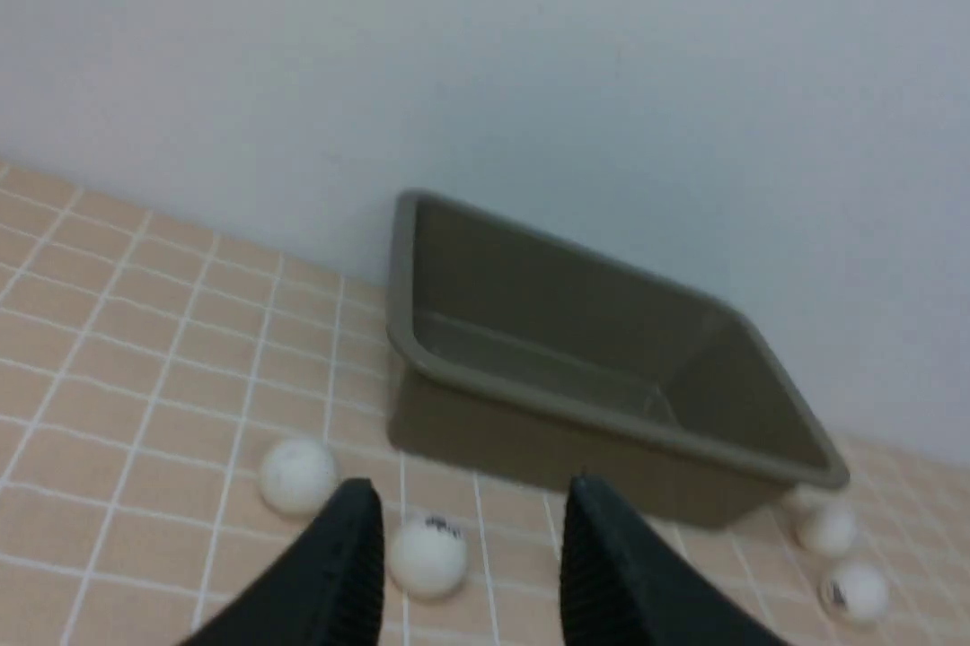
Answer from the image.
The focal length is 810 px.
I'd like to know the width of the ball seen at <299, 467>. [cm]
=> Approximately 3.8 centimeters
